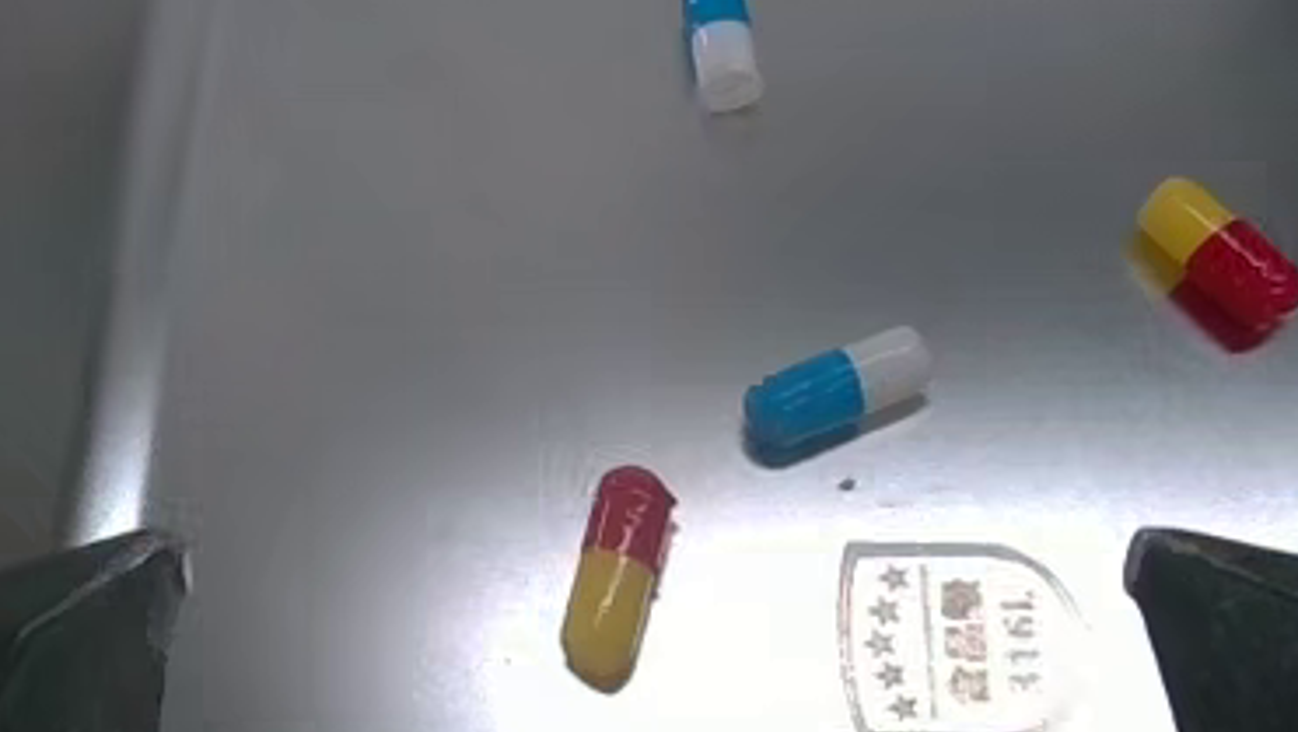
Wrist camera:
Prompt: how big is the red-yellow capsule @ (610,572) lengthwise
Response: 22 mm.

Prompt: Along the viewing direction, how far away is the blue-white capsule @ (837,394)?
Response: 134 mm.

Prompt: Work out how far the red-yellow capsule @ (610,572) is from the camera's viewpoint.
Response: 133 mm.

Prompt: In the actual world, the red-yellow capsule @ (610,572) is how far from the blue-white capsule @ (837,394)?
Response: 28 mm.

